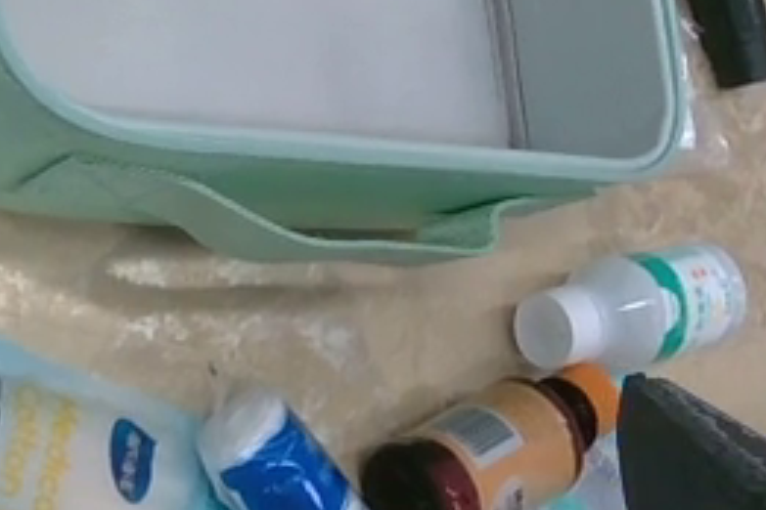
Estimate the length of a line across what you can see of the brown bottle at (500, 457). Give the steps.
Actual size ~ 3.9 cm
Edges: (463, 402), (532, 505)
Apparent size = sqrt((532 - 463)**2 + (505 - 402)**2) = 124 px
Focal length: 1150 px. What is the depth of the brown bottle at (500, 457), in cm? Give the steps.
Depth = focal length * actual size / apparent size = 1150 * 3.9 / 124 = 36.2 cm
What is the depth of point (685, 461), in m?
0.121
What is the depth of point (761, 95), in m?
0.582
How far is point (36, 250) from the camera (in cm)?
33.1
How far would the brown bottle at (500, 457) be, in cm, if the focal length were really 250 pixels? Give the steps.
Depth = focal length * actual size / apparent size = 250 * 3.9 / 124 = 7.9 cm
